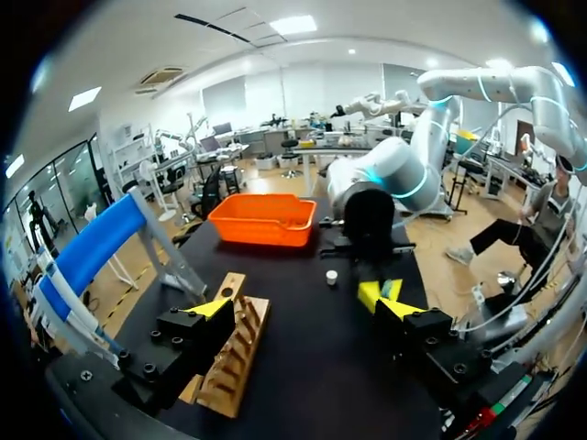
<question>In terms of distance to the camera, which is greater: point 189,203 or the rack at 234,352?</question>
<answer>point 189,203</answer>
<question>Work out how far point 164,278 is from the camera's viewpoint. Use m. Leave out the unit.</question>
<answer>0.41</answer>
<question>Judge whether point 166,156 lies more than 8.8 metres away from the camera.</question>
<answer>no</answer>
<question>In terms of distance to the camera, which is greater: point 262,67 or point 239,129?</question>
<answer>point 239,129</answer>
